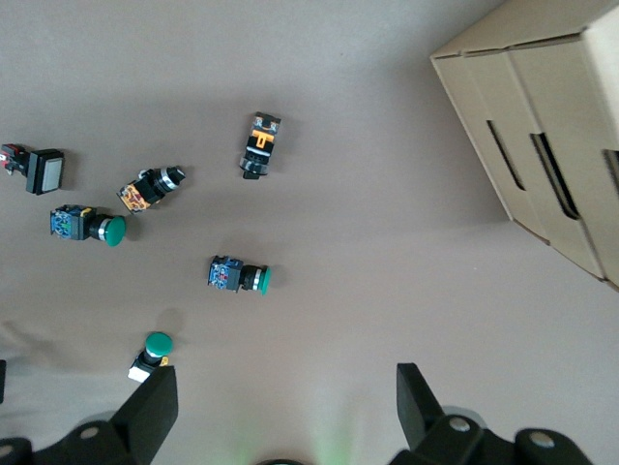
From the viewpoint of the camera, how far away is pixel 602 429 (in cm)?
66.3

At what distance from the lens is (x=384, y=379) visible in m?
0.602

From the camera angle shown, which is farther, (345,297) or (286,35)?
(345,297)

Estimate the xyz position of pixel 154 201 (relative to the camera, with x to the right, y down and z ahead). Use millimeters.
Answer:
(-190, -40, 451)

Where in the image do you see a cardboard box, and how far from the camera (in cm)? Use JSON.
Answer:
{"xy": [542, 126], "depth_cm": 28.4}

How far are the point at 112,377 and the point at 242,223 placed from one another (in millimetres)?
339

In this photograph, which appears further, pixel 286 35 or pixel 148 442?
pixel 286 35

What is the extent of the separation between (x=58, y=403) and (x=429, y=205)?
2.145 ft

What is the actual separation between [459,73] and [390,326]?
0.357 metres

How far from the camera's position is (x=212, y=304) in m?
0.537

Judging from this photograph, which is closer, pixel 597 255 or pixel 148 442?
pixel 148 442

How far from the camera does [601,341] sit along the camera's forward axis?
0.587 meters

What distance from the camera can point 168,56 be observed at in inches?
16.18

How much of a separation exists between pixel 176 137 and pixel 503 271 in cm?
47.5

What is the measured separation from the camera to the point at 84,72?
1.359ft

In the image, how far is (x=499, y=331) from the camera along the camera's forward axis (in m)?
0.573

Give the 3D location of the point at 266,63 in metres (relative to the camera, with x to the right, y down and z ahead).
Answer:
(-0.051, -0.191, 0.417)

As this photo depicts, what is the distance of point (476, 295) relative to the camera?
0.546 meters
